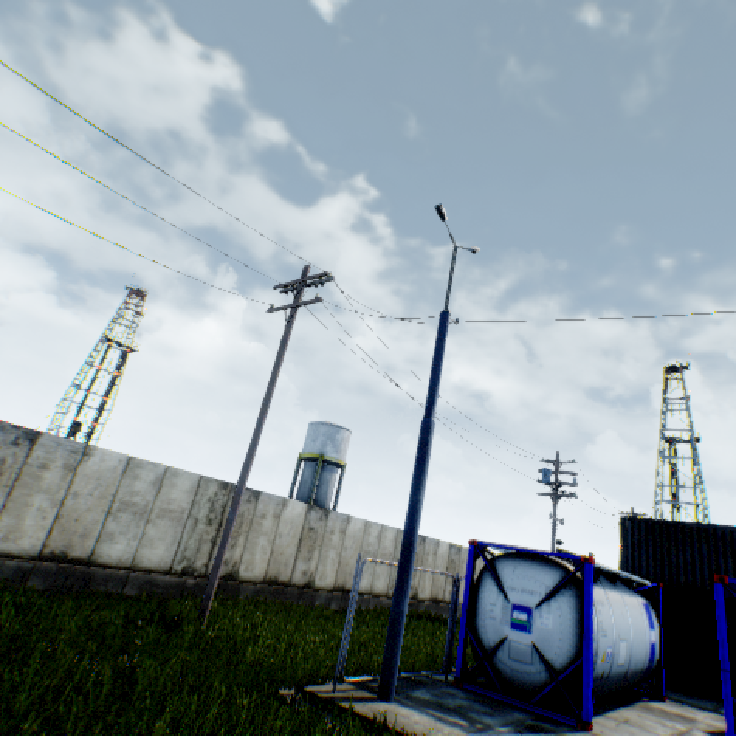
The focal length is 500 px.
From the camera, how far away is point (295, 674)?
967 cm

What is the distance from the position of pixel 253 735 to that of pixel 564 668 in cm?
685

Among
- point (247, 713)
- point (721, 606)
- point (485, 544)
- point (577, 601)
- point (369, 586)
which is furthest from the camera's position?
point (369, 586)

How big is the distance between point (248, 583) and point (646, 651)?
40.7ft

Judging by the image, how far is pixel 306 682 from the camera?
9.45 meters

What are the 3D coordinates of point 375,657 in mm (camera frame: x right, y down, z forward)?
(235, 6505, 11652)

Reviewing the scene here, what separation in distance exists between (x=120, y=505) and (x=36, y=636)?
672cm

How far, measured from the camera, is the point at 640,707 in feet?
41.3

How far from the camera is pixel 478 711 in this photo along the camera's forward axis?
9442mm

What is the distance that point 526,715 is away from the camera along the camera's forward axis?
387 inches

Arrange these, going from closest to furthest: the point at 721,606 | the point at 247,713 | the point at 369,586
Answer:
the point at 247,713 → the point at 721,606 → the point at 369,586

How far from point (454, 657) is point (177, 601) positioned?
7.76 metres

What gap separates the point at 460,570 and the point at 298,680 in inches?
817

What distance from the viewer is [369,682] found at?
10.2 meters

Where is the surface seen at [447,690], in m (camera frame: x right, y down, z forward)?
(1.69, 6.68, 10.69)

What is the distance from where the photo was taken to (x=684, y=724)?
11541 millimetres

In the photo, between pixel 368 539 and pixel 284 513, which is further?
pixel 368 539

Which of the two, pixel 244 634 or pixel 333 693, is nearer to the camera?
pixel 333 693

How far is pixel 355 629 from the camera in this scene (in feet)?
48.8

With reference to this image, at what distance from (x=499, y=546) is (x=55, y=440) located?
11705 mm

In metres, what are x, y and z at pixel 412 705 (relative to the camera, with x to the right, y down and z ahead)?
(0.84, 5.91, 9.09)

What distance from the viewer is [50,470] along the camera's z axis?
13.7 metres

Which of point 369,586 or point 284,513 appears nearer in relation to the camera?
point 284,513
